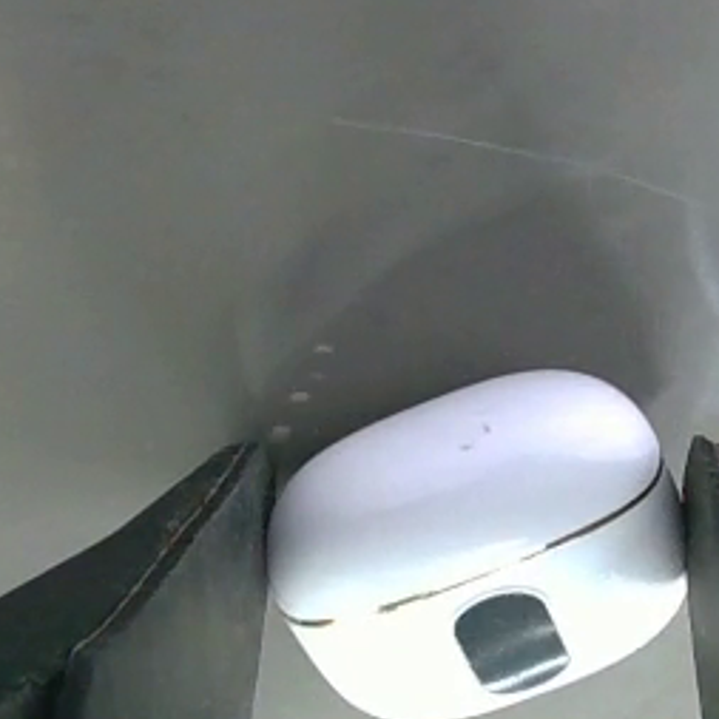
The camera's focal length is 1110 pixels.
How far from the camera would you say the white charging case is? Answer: 13.4 cm from the camera.
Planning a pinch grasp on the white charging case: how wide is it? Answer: About 5.1 cm.
